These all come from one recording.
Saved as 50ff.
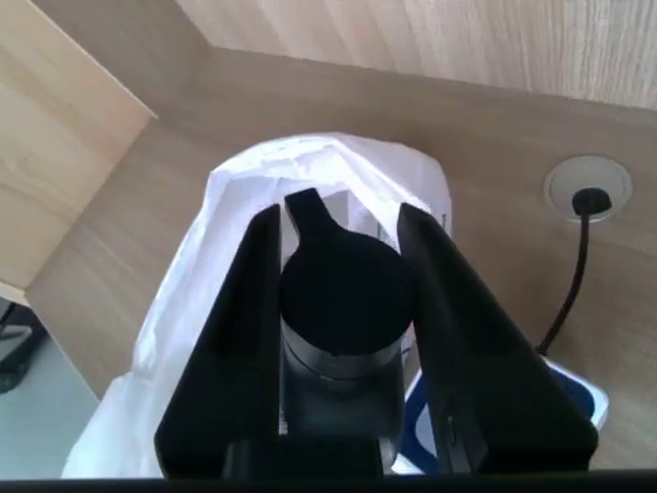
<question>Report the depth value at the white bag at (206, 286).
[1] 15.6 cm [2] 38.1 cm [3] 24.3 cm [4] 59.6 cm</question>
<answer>[2] 38.1 cm</answer>
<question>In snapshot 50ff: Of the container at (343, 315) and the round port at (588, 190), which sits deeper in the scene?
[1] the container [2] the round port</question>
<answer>[2] the round port</answer>
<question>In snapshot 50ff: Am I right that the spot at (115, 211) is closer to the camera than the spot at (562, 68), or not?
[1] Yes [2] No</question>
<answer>[2] No</answer>
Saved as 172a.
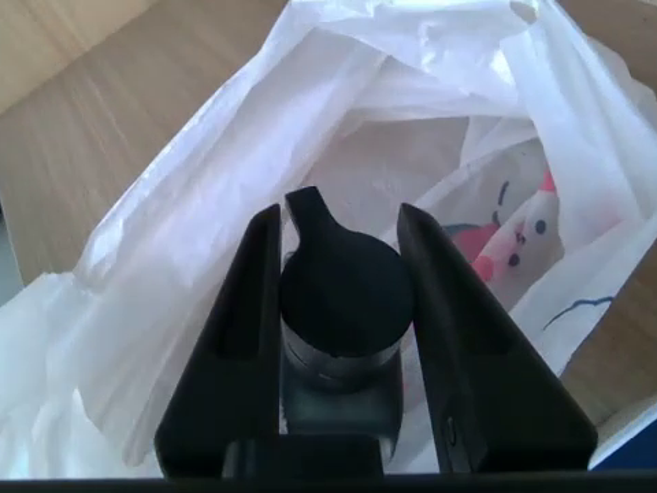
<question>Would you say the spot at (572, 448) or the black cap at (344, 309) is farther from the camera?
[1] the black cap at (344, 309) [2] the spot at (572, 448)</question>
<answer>[1] the black cap at (344, 309)</answer>
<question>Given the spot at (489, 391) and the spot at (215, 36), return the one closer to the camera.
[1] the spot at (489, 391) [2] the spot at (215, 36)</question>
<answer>[1] the spot at (489, 391)</answer>
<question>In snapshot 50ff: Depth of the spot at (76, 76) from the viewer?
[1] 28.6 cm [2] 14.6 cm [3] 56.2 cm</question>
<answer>[3] 56.2 cm</answer>
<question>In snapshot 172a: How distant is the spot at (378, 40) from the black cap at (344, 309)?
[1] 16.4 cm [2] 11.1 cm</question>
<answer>[1] 16.4 cm</answer>
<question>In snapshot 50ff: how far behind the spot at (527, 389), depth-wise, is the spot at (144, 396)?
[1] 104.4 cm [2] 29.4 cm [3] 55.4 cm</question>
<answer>[2] 29.4 cm</answer>
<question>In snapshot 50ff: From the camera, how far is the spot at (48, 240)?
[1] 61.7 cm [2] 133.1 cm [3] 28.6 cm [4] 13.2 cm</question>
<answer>[1] 61.7 cm</answer>
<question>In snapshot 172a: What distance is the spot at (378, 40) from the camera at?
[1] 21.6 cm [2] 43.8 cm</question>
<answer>[1] 21.6 cm</answer>
